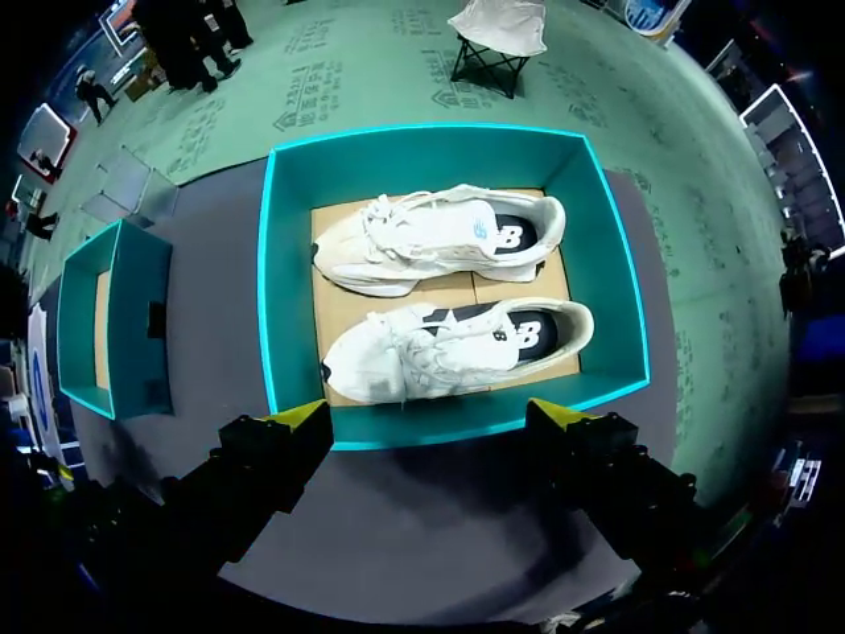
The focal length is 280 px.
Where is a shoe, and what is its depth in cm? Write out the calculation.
Location: (420, 350)
Edge pixels: (452, 309), (463, 393)
Size in the image = √((463 − 452)² + (393 − 309)²) = 85 px
Physical size ≈ 8.4 cm
Depth = focal length × physical size ÷ size in the image = 280 × 8.4 ÷ 85 = 27.7 cm
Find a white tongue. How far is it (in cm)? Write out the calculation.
Location: (468, 221)
Edge pixels: (409, 218), (497, 228)
Size in the image = √((497 − 409)² + (228 − 218)²) = 89 px
Physical size ≈ 9.3 cm
Depth = focal length × physical size ÷ size in the image = 280 × 9.3 ÷ 89 = 29.3 cm
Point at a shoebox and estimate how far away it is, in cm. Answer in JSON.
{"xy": [318, 172], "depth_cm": 28.7}
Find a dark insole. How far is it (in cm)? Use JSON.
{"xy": [518, 234], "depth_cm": 32.6}
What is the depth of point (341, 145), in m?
0.252
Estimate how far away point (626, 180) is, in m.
0.432
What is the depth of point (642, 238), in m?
0.410
